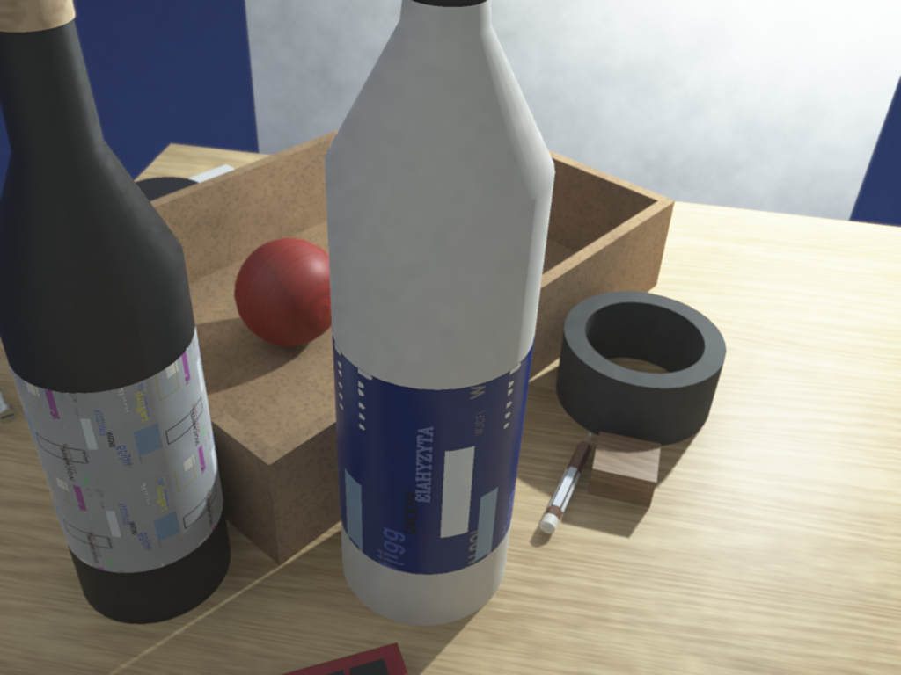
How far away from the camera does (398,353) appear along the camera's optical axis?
1.140 ft

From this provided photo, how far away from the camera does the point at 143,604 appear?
43.4cm

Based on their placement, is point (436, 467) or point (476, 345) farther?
point (436, 467)

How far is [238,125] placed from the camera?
2632mm

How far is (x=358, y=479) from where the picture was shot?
405 millimetres

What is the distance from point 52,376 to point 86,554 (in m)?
0.110

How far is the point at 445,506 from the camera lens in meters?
0.398

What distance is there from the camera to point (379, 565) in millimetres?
430

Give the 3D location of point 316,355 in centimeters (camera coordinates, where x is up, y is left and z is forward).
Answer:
(-1.2, 9.2, 61.3)

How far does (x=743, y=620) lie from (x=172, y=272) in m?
0.328

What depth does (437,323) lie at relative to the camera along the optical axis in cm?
33.6

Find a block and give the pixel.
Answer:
[625, 469]

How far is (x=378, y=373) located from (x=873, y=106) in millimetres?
853

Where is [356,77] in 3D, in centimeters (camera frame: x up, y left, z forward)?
(31.1, 11.2, 107.5)

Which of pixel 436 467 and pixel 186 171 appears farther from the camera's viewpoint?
pixel 186 171

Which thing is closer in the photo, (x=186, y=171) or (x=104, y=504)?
(x=104, y=504)

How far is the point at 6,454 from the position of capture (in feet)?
1.740

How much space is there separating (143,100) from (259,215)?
2.280 meters
